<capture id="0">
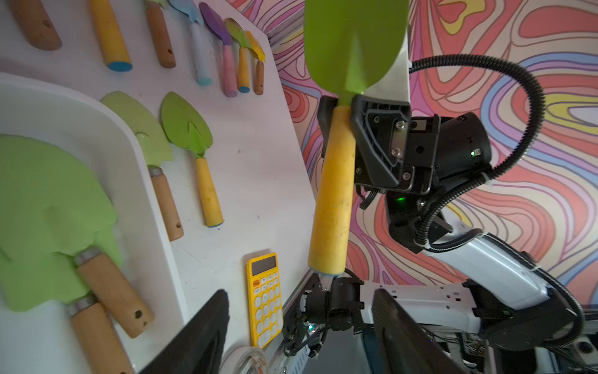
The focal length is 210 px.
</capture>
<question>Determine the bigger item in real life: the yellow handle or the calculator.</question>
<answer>The calculator.</answer>
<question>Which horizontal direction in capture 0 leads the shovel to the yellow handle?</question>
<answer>Right.</answer>
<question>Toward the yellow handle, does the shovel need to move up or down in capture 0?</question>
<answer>Down.</answer>
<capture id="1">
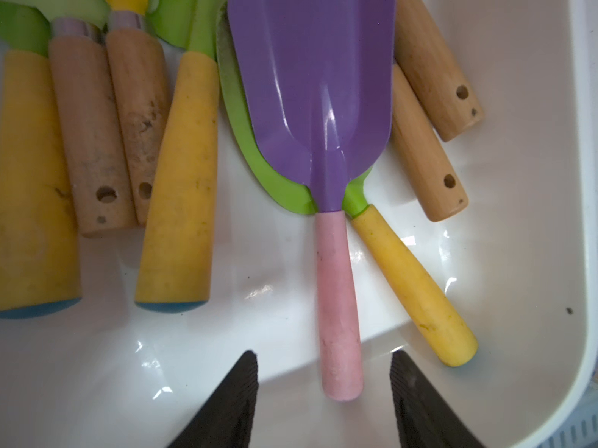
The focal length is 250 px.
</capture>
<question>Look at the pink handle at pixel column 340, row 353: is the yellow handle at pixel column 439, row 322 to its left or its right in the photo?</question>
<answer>Right.</answer>
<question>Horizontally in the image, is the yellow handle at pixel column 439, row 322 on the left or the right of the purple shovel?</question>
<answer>Right.</answer>
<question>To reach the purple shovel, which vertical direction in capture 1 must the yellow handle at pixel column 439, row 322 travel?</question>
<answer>Up.</answer>
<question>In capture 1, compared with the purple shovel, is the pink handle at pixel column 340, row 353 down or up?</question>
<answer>Down.</answer>
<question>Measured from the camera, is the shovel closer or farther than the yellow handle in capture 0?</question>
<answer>Farther.</answer>
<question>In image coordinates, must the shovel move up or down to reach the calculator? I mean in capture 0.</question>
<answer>Down.</answer>
